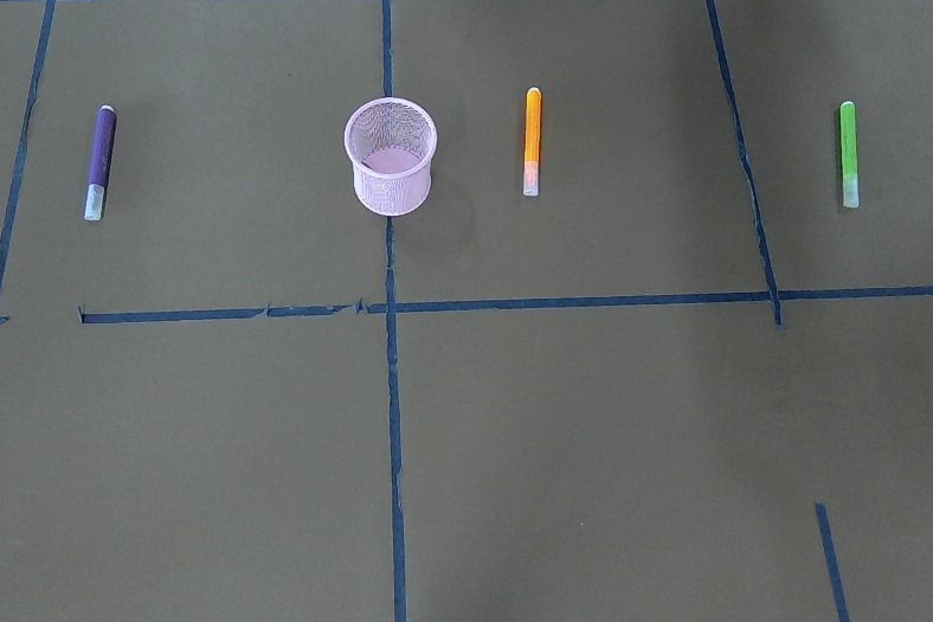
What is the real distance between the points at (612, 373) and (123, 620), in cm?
49.8
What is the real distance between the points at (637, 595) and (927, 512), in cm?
29.5
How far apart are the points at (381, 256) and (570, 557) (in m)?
0.341
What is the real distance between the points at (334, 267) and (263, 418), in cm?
16.7
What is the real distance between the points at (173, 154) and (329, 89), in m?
0.187
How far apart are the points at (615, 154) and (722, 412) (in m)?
0.297
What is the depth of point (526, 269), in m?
0.854
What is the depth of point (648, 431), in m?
0.793
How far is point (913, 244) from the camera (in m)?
0.888
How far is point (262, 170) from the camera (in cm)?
88.8
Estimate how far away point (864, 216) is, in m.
0.899
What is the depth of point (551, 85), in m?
0.954
